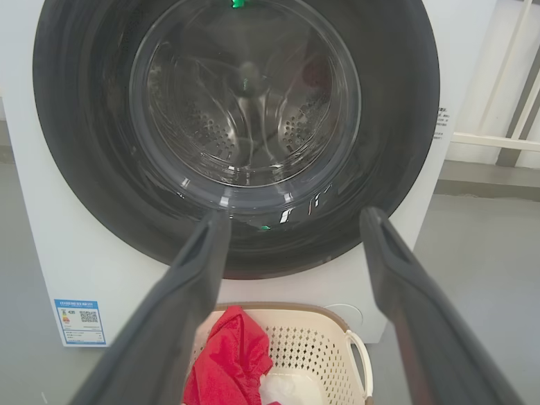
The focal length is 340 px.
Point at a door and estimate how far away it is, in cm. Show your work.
Position in the image: (398, 95)
Endpoints: (36, 100), (438, 100)
Size in pixels = 438 - 36 = 402 px
Physical size ≈ 45.9 cm
Depth = focal length × physical size / size in pixels = 340 × 45.9 / 402 = 38.8 cm
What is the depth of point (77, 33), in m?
0.345
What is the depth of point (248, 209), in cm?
50.7
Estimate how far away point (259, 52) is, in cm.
41.7
